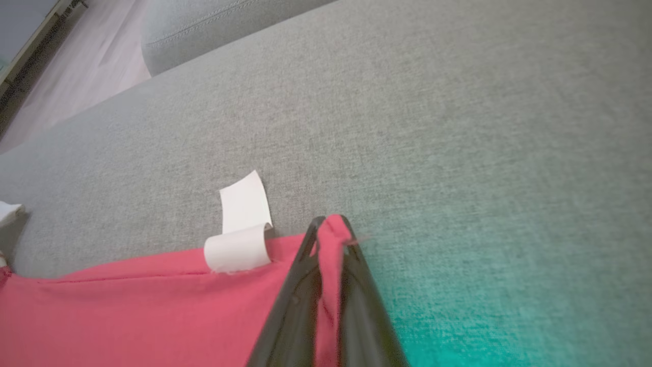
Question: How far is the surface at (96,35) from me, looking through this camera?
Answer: Around 1600 mm.

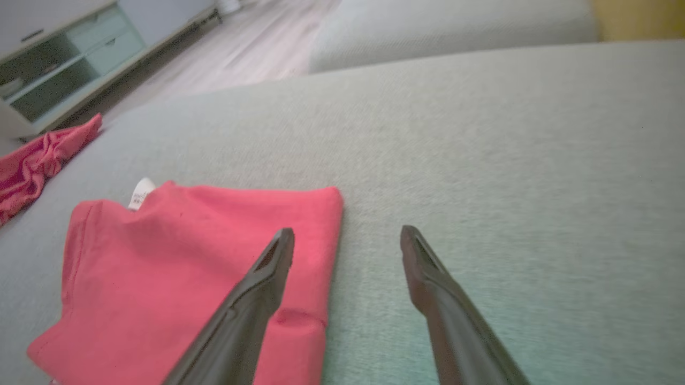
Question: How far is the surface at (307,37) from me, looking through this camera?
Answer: Around 1685 mm.

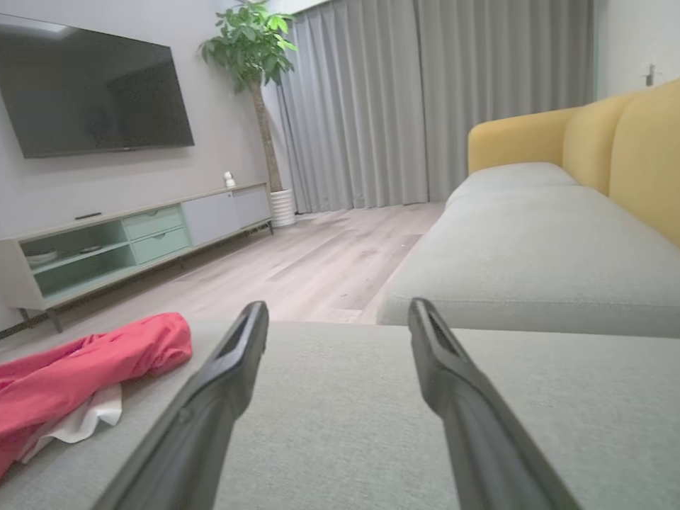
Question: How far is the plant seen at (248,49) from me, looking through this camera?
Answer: Around 3200 mm.

